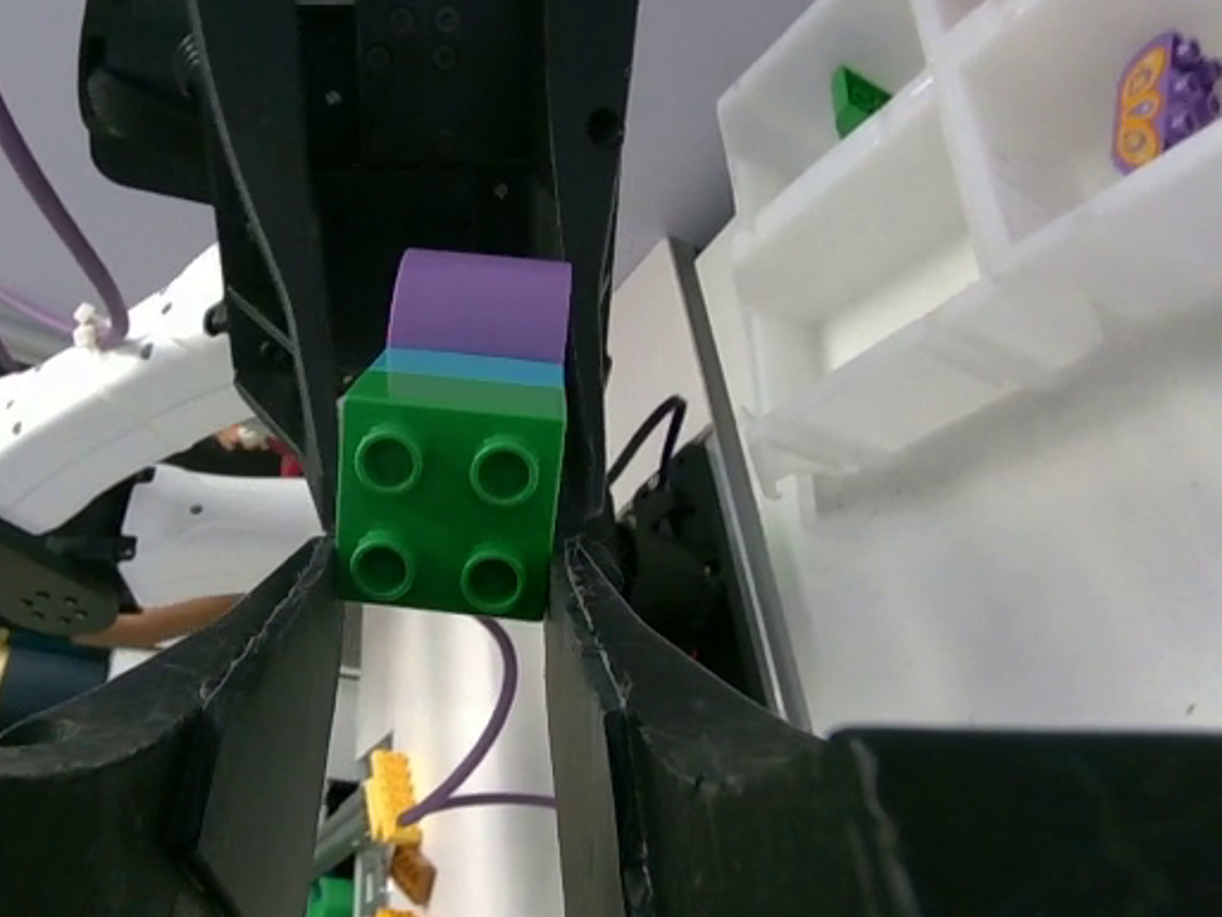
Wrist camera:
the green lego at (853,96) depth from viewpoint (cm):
51.7
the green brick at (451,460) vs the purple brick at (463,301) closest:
green brick
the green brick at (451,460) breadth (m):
0.031
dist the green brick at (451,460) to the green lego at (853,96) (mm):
482
